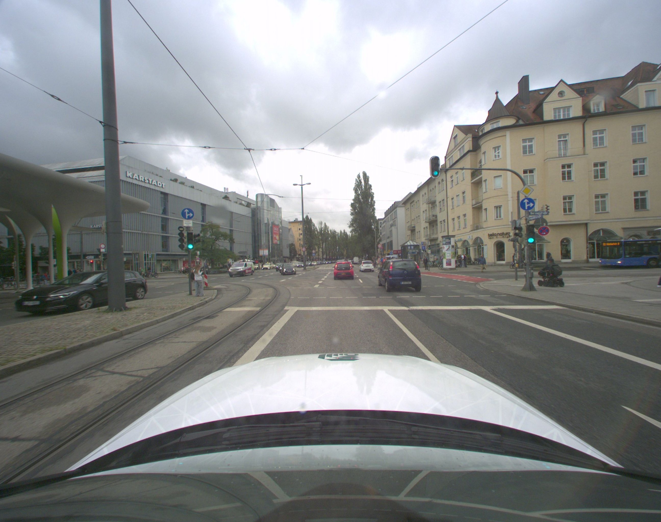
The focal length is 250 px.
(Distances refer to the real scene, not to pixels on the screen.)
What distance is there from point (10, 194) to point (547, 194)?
4819 centimetres

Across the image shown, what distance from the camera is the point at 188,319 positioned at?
6.92m

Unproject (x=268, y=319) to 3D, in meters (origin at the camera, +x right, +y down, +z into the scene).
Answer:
(-1.76, 1.55, 6.50)

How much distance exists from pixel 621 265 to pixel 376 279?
92.2 feet

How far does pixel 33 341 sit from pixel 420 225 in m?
63.8

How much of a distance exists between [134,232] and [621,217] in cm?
7421

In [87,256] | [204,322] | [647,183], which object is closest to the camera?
[204,322]

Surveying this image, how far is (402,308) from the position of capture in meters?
7.95

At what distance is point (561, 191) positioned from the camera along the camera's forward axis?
2941 centimetres

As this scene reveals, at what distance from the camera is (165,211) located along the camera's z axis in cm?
5495

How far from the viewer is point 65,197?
16.0 metres

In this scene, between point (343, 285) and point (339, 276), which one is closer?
point (343, 285)

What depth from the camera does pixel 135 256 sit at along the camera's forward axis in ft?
145

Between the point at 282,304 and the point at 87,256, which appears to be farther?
the point at 87,256

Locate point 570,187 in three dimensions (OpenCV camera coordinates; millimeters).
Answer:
(27775, -8406, 29219)

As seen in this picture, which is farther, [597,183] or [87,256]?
[87,256]

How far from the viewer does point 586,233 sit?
29.4m

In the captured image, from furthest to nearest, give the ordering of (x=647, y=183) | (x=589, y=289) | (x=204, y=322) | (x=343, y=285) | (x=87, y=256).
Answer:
(x=87, y=256)
(x=647, y=183)
(x=343, y=285)
(x=589, y=289)
(x=204, y=322)

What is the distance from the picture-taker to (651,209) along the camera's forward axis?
28.2 m

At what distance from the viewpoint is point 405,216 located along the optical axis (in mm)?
75004

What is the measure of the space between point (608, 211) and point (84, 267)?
82.1m

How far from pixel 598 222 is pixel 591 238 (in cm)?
252

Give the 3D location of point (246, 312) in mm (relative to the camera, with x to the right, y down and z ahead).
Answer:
(-2670, 1589, 7447)
